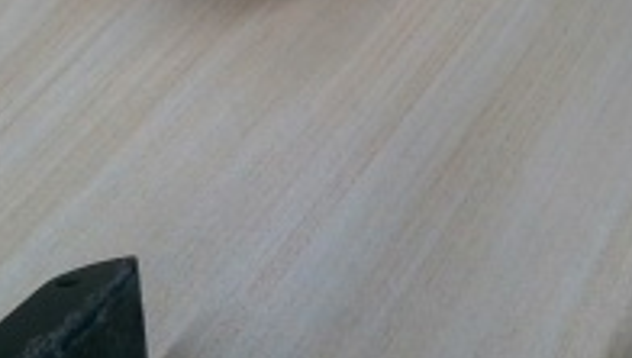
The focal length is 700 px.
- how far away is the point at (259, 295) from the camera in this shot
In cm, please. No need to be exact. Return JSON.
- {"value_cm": 11}
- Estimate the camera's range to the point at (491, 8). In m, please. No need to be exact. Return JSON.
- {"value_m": 0.14}
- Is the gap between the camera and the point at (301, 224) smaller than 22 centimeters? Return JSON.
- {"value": true}
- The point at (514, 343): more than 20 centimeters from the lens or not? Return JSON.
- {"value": false}
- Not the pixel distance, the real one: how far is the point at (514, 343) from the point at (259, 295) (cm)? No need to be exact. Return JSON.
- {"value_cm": 4}
